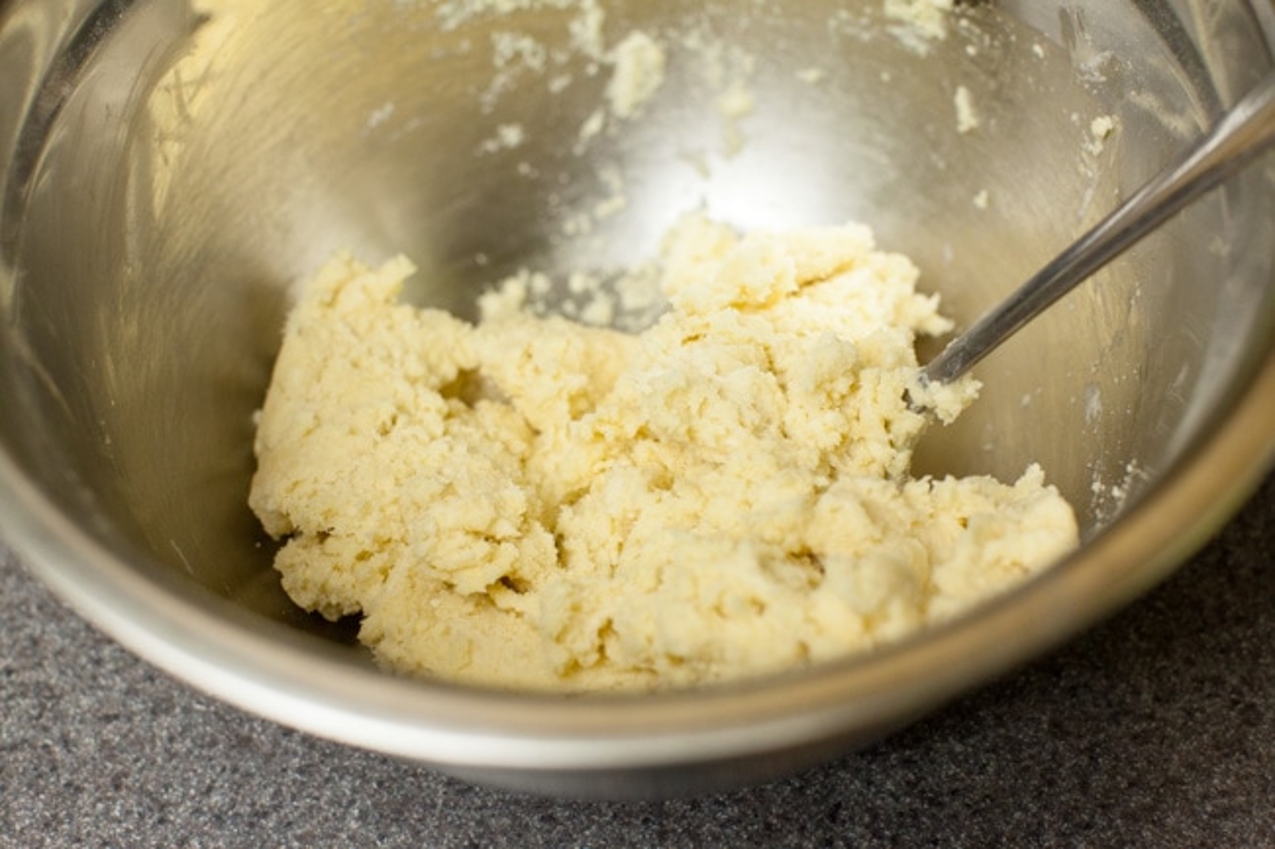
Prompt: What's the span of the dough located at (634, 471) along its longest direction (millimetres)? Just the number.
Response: 155

